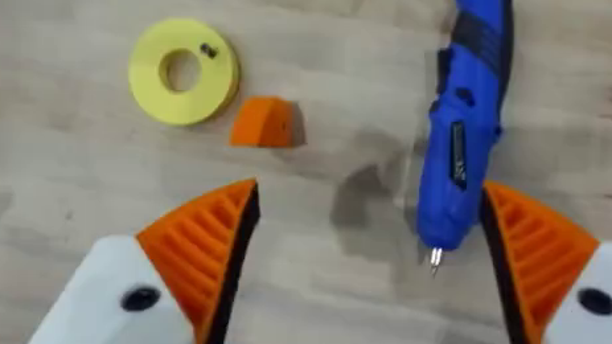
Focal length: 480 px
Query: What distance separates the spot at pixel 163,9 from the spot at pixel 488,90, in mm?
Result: 281 millimeters
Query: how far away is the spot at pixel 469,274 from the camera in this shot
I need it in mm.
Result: 376 millimeters
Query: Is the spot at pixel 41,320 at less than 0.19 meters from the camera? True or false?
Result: false
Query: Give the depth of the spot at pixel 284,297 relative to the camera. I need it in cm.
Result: 40.8 centimeters
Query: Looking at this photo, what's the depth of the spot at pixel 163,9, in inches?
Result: 16.8 inches
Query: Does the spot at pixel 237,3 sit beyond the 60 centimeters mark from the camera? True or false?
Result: false
